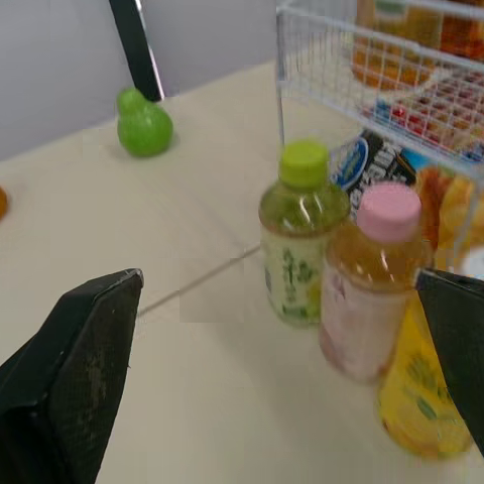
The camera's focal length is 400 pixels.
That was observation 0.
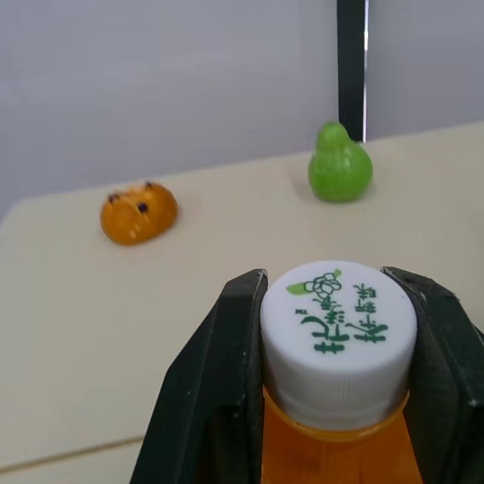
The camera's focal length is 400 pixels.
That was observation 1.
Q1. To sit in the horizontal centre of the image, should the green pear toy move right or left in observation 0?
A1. right

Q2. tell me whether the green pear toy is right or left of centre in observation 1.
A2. right

